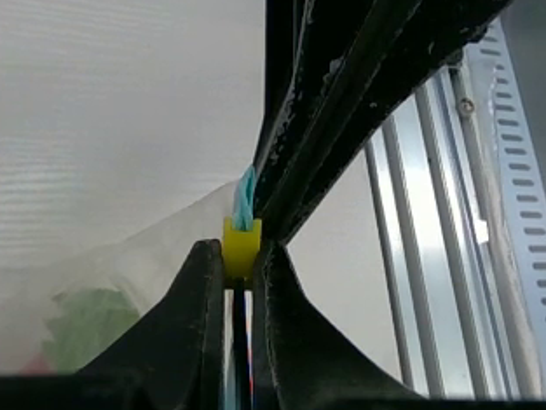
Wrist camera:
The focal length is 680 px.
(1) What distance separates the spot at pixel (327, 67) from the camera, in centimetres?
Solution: From the lens, the spot at pixel (327, 67) is about 12.4 centimeters away.
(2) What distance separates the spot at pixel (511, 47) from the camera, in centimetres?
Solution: From the lens, the spot at pixel (511, 47) is about 49.5 centimeters away.
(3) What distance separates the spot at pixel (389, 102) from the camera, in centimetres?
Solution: From the lens, the spot at pixel (389, 102) is about 12.7 centimeters away.
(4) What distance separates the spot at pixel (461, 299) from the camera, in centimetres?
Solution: From the lens, the spot at pixel (461, 299) is about 40.7 centimeters away.
